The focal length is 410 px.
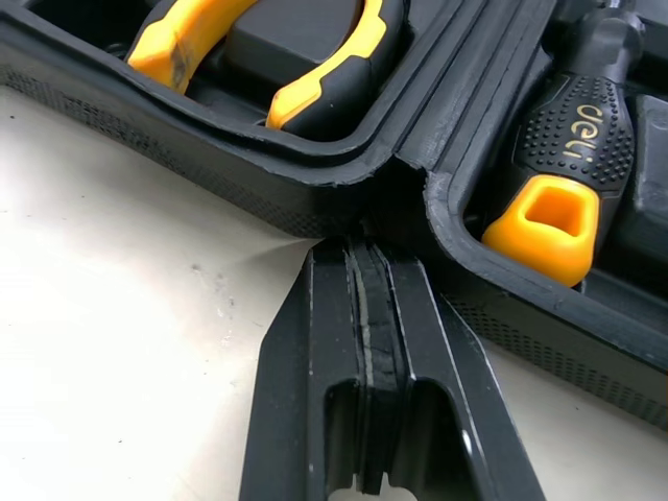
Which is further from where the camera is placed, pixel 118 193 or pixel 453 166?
pixel 118 193

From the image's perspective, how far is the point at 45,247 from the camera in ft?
0.316

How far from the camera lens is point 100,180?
106 millimetres

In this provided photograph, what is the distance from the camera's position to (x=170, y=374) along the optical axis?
0.086 m

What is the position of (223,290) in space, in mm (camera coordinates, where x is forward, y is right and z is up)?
(96, -26, -10)

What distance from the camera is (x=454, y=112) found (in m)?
0.081

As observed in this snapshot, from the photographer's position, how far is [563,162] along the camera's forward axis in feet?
0.273

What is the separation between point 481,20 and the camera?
0.324ft

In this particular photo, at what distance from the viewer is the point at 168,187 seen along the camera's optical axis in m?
0.106

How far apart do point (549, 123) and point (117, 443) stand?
0.112 metres

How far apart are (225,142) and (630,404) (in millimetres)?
93

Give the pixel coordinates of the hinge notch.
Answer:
(391,189)

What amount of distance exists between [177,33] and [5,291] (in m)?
0.070

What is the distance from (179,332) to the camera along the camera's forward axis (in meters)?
0.091

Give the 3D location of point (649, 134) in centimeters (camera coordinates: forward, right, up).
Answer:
(9.5, 7.5, 2.7)

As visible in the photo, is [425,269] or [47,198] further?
[47,198]

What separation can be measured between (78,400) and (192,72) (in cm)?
7.8

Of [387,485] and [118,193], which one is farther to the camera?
[118,193]
